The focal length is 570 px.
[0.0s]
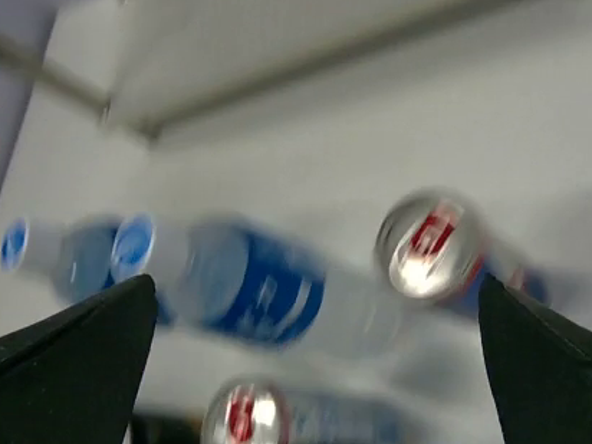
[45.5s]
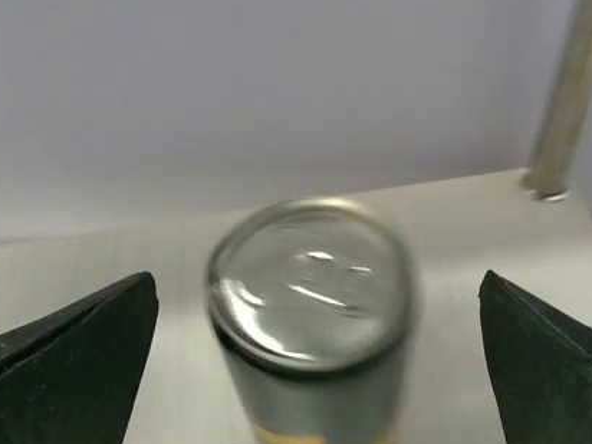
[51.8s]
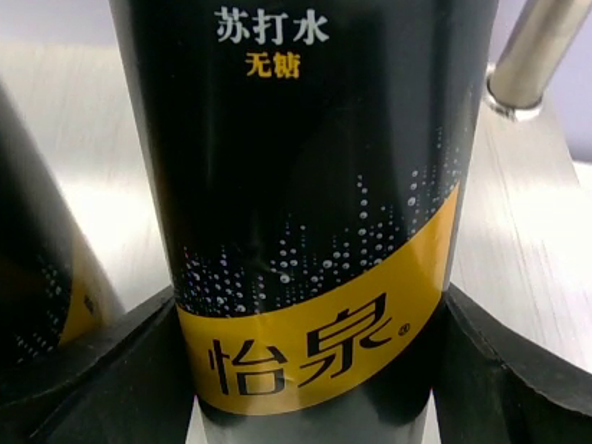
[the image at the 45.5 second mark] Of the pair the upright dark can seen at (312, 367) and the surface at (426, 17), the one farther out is the surface at (426, 17).
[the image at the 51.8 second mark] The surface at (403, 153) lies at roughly 0.08 meters from the camera.
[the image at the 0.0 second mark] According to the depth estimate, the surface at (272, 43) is 0.47 meters from the camera.
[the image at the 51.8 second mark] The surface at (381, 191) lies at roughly 0.08 meters from the camera.
